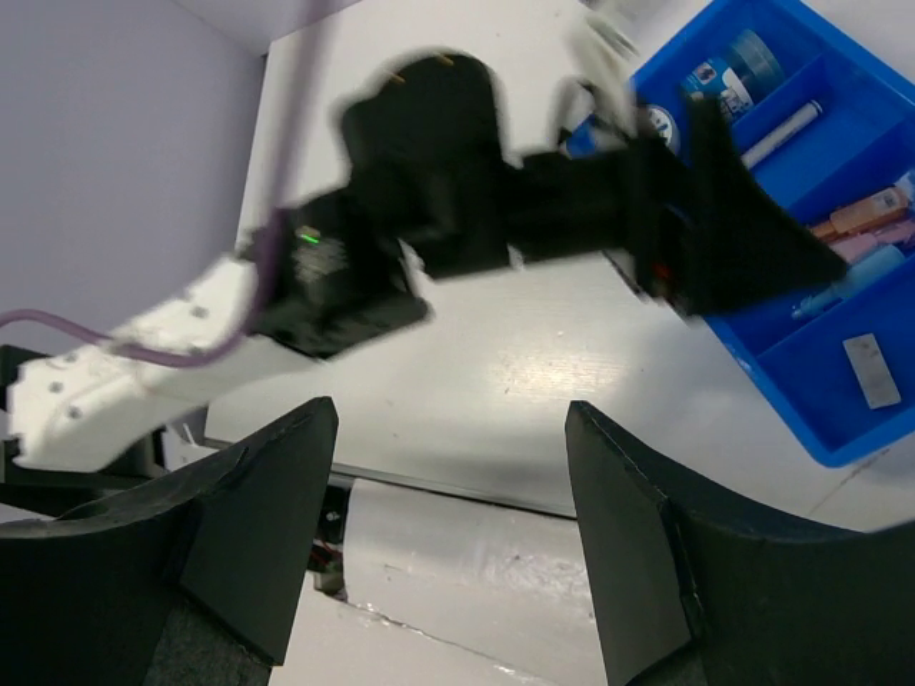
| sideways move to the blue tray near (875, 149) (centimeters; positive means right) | +29.9 |
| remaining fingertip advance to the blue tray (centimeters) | 28.6 |
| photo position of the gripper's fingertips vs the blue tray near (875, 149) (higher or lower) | lower |
